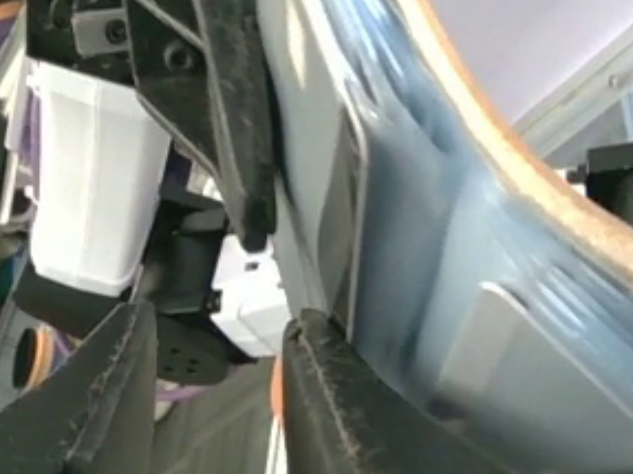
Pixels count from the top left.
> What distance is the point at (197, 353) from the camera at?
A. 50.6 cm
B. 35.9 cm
A
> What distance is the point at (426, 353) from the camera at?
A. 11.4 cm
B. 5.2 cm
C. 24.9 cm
A
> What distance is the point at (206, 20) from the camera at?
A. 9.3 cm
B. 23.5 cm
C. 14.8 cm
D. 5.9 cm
C
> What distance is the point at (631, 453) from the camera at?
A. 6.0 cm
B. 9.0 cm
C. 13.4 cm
B
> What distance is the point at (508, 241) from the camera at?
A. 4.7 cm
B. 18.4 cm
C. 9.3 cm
C
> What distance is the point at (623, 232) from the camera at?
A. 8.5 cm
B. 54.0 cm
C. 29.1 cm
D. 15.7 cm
A
